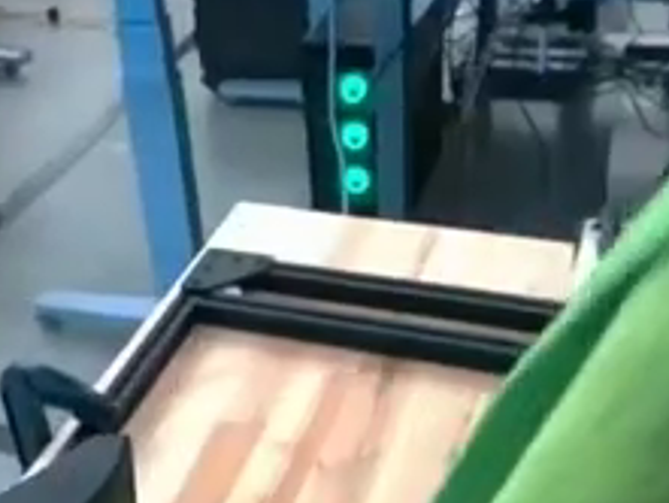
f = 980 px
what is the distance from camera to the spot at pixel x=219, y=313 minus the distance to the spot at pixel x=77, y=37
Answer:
-10.4 feet
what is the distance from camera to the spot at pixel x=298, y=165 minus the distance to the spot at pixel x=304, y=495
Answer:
7.5 feet
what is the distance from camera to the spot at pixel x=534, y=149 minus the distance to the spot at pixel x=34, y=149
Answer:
-1.4 feet
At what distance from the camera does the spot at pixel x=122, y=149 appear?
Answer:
10.1 feet
